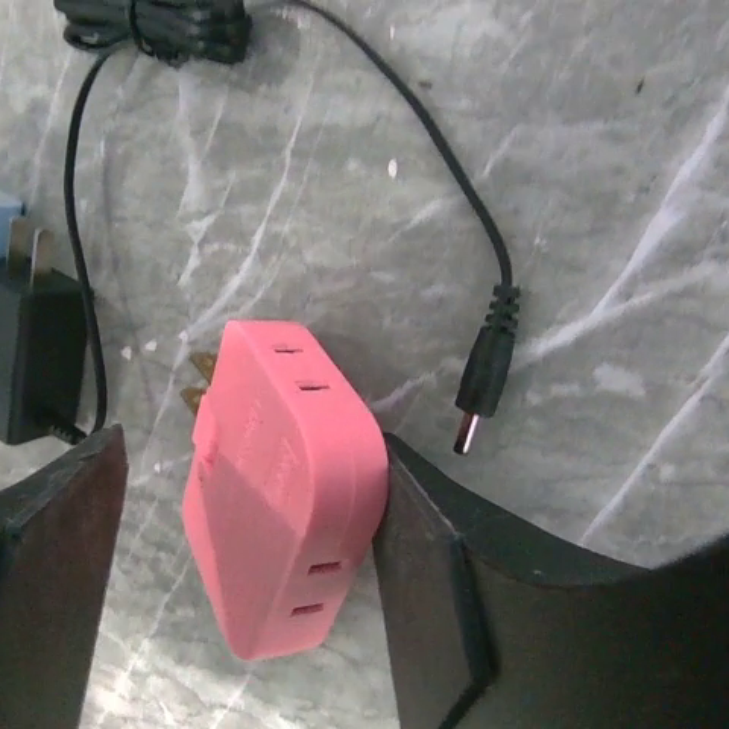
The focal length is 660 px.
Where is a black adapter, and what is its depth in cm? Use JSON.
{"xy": [18, 350], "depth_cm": 18.7}
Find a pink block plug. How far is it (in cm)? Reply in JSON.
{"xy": [287, 485], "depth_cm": 12.3}
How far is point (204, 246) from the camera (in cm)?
17.4
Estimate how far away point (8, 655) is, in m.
0.08
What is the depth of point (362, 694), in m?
0.17
